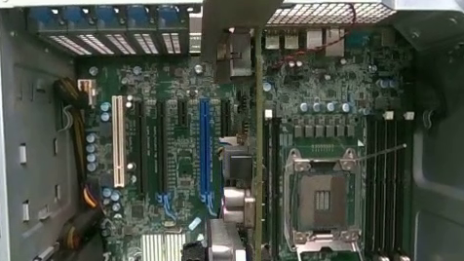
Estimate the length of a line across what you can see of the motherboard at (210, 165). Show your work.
Actual span ≈ 31.6 cm
Edge pixels: (87, 165), (408, 165)
Span in pixels = 408 - 87 = 321 px
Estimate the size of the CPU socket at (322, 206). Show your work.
Actual span ≈ 8.6 cm
Edge pixels: (322, 158), (322, 245)
Span in pixels = 245 - 158 = 87 px
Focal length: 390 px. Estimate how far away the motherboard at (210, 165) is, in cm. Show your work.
Distance from the camera = focal length × actual span / span in pixels = 390 × 31.6 / 321 = 38.4 cm
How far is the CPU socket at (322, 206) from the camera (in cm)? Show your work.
Distance from the camera = focal length × actual span / span in pixels = 390 × 8.6 / 87 = 38.6 cm
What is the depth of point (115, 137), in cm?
35.6
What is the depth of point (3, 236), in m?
0.228
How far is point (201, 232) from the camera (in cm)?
37.6
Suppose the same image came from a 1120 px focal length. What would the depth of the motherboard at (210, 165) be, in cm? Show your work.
Distance from the camera = focal length × actual span / span in pixels = 1120 × 31.6 / 321 = 110.3 cm
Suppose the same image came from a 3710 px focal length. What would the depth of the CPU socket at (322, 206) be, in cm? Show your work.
Distance from the camera = focal length × actual span / span in pixels = 3710 × 8.6 / 87 = 366.7 cm
